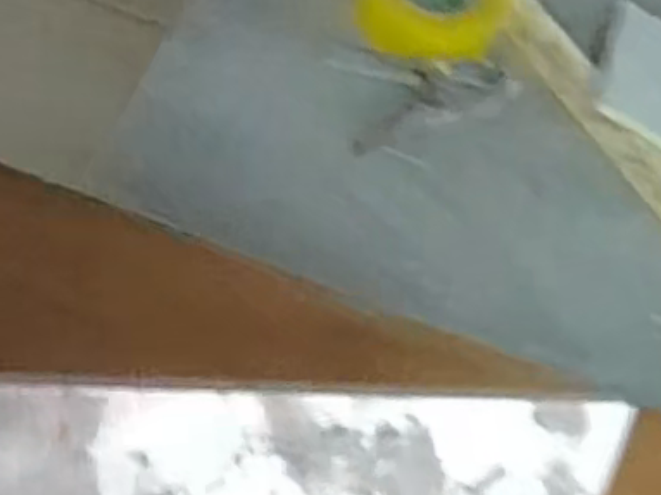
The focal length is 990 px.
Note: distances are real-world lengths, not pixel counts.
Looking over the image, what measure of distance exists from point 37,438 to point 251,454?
2.69 inches

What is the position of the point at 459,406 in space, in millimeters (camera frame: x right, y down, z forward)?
(44, 54, 335)

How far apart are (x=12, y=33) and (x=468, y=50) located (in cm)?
134.0

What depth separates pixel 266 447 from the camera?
0.32 meters

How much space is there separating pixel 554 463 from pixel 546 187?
0.47 m

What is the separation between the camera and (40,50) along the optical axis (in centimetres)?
194.1

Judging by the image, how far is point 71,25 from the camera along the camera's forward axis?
191.6 cm

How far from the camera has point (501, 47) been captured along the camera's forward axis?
0.87 m

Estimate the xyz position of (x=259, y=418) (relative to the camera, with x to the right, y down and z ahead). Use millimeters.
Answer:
(-23, 55, 314)

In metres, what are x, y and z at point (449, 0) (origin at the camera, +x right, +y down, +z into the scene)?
(0.104, -0.214, 0.880)

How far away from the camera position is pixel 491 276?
759mm

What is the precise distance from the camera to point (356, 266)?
769mm

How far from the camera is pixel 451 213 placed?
2.568 feet

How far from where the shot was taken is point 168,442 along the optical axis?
307 mm

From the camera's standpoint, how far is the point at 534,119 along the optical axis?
838 millimetres
